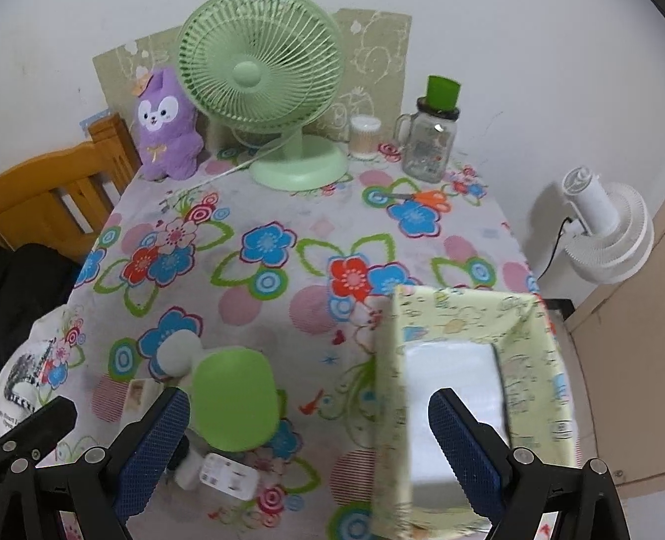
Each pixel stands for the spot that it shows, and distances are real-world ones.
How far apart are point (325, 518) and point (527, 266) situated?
0.431 m

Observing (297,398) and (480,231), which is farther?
(480,231)

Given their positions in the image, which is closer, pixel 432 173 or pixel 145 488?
pixel 145 488

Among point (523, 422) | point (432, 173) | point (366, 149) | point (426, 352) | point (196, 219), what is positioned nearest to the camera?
point (523, 422)

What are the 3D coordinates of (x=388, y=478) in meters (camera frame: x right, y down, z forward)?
(0.042, 0.143, 0.174)

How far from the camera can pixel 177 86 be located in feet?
1.362

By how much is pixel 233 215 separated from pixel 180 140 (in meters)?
0.192

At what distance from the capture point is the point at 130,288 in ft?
1.163

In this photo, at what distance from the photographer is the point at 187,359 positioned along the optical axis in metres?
0.282

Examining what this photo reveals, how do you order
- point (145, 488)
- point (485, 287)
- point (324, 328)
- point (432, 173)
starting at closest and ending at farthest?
point (145, 488)
point (324, 328)
point (485, 287)
point (432, 173)

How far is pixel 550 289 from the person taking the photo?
1079 millimetres

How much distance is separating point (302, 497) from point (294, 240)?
0.312 metres

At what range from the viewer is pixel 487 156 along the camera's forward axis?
617 millimetres

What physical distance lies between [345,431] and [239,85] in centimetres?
39.4

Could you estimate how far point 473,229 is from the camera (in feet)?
1.447

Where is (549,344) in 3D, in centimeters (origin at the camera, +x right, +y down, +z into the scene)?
(19.6, 5.9, 21.6)

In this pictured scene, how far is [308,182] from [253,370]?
32.6 centimetres

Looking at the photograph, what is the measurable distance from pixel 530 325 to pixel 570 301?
1.304m

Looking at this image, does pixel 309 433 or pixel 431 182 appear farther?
pixel 431 182

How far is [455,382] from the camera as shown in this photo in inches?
11.12

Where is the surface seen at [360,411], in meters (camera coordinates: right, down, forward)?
(0.029, 0.136, 0.272)

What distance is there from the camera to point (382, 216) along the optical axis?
0.446 m

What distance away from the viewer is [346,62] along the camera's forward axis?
1.518 ft
